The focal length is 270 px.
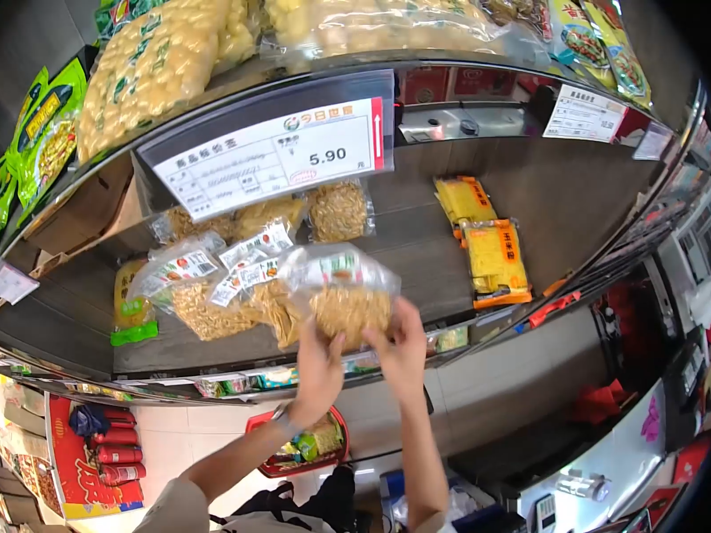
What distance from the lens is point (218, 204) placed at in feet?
0.37

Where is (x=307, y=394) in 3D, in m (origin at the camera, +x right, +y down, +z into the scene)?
(-0.063, 0.177, 0.342)

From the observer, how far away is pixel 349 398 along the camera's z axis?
4.633 ft

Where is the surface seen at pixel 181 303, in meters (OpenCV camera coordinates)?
(-0.330, 0.069, 0.441)

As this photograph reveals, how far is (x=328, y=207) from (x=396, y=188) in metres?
0.19

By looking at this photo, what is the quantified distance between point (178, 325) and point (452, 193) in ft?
2.35

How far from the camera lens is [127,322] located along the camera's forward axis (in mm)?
538

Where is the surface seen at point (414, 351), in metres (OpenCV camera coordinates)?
(0.086, 0.120, 0.370)

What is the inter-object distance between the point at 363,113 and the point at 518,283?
21.69 inches

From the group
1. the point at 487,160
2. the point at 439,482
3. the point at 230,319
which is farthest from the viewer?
the point at 487,160

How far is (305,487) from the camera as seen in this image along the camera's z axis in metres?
1.14

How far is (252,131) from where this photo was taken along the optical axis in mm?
87

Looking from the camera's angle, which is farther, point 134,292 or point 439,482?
point 134,292

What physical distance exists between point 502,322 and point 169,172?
96.5 cm

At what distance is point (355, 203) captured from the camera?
0.57m

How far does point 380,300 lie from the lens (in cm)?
38.8

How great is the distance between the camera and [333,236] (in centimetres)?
59.1

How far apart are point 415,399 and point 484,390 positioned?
1.34m

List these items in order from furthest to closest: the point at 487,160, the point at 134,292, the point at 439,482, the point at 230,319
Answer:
1. the point at 487,160
2. the point at 230,319
3. the point at 134,292
4. the point at 439,482

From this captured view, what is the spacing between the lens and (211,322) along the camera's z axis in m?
0.47

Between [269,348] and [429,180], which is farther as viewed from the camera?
[429,180]

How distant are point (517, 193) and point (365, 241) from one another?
0.37 m

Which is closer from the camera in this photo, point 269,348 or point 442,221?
point 269,348
